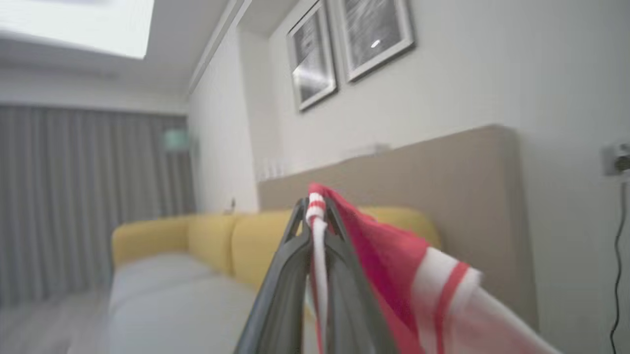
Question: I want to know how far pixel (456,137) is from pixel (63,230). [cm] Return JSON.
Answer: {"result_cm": 359}

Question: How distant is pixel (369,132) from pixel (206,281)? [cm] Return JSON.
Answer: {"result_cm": 116}

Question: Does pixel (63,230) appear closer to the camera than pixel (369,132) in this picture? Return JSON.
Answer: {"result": false}

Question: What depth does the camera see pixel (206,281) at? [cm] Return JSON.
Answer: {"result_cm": 123}

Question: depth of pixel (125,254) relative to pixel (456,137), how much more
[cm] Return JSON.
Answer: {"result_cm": 136}

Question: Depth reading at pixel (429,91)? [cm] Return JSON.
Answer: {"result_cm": 103}

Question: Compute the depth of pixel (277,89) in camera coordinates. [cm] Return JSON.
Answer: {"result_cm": 195}

